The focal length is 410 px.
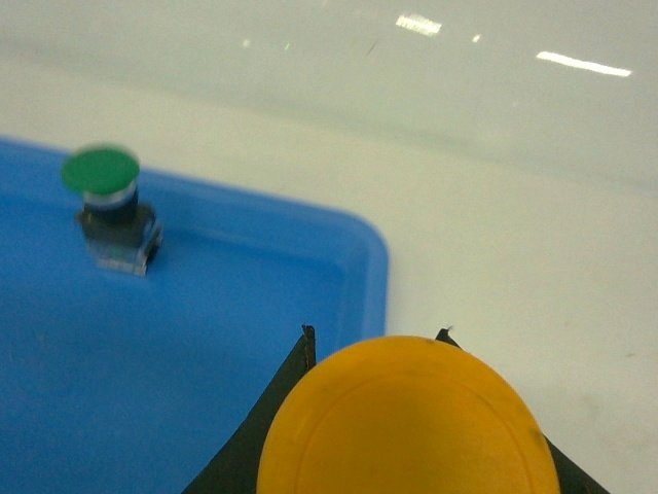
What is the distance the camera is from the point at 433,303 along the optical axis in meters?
0.301

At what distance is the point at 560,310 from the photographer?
1.054ft

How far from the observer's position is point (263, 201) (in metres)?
0.292

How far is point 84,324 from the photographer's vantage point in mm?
240

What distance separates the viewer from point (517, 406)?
0.066 metres

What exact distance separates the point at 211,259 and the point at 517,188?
0.307 meters

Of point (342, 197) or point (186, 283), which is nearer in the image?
point (186, 283)

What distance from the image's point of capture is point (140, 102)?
39.6cm

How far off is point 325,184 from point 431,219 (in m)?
0.097

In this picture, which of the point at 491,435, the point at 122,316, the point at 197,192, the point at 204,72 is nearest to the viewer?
the point at 491,435

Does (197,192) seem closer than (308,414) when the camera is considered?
No

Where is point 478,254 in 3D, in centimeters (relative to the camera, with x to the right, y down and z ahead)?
(11.6, -0.4, 34.3)

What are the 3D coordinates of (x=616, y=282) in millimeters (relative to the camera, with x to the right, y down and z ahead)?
(238, 19, 353)

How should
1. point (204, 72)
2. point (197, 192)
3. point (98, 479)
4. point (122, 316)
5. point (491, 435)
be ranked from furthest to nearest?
point (204, 72), point (197, 192), point (122, 316), point (98, 479), point (491, 435)

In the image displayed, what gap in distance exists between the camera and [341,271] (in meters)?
0.297

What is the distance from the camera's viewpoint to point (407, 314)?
0.951 feet

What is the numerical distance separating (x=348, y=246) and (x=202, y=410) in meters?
0.139

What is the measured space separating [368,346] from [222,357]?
0.193 metres

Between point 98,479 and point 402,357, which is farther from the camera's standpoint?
point 98,479

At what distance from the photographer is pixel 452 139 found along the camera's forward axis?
0.436 meters

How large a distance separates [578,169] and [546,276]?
6.97 inches

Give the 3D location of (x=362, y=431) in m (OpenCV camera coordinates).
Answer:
(0.004, 0.026, 0.062)

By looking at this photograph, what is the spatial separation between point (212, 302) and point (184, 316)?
1.9 cm
